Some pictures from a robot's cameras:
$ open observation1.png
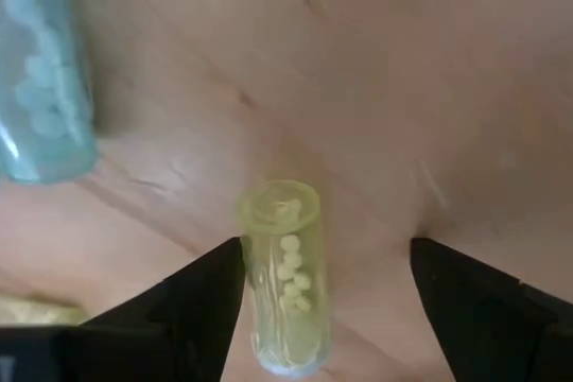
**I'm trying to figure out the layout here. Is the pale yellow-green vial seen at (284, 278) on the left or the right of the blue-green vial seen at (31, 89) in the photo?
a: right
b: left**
a

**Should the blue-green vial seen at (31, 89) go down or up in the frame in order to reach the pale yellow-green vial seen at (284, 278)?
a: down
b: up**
a

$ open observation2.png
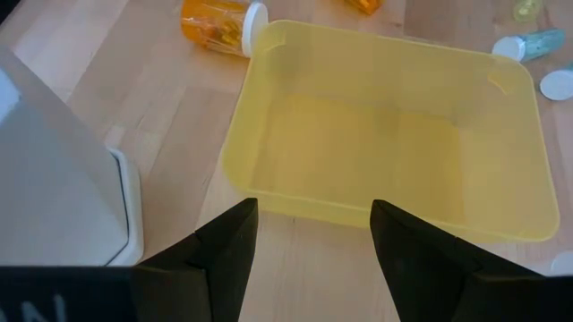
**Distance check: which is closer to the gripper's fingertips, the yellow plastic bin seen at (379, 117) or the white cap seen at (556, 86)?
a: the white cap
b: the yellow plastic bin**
b

